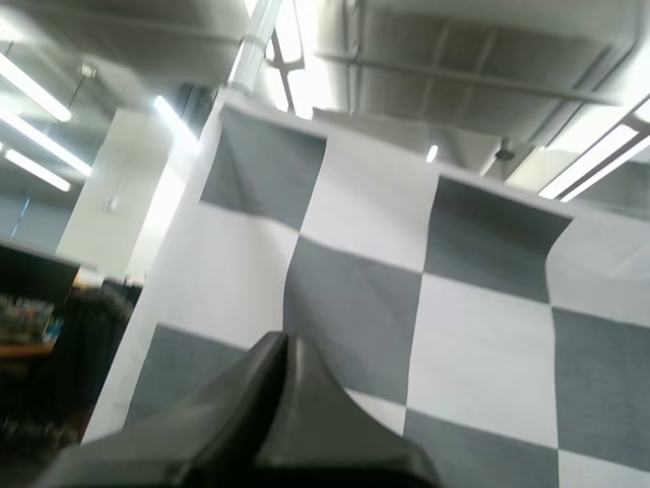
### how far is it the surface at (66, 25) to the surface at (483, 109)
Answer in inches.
The distance is about 105.2 in.

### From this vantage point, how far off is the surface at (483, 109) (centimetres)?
Maybe 251.4 cm.

